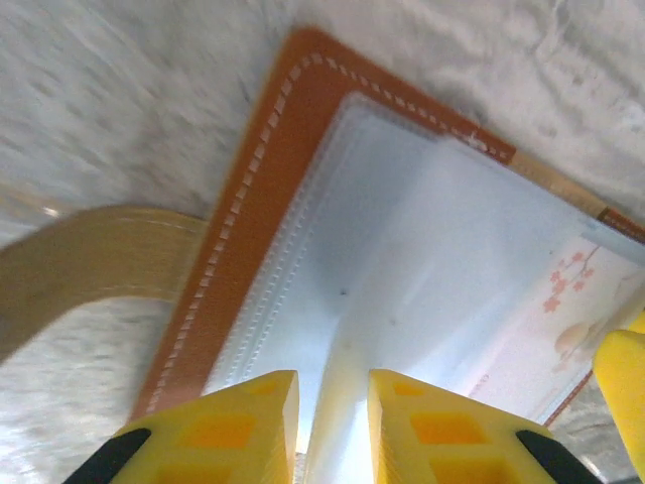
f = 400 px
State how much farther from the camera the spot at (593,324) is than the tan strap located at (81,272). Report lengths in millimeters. 52 millimeters behind.
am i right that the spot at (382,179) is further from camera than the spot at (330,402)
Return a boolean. false
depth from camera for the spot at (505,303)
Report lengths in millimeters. Roughly 117 millimeters from the viewpoint.
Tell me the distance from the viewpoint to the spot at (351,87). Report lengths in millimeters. Maybe 77 millimeters.
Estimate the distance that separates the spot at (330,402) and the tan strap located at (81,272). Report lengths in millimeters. About 75 millimeters, straight-line.
